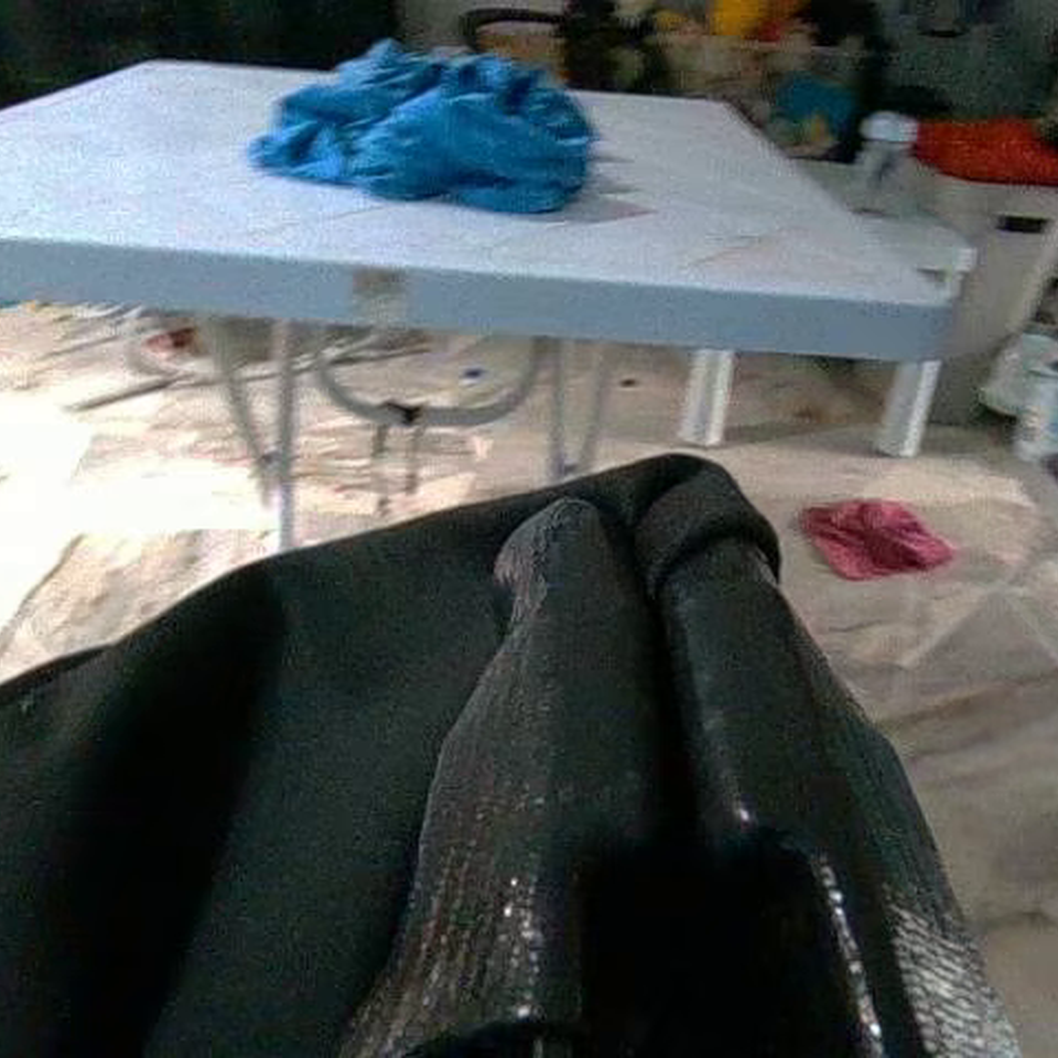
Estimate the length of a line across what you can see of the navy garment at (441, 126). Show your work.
True span ≈ 24.2 cm
Edges: (280, 105), (588, 146)
Apparent span = √((588 − 280)² + (146 − 105)²) = 311 px
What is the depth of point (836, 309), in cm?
57.8
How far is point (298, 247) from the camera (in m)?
0.554
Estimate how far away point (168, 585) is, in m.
1.325
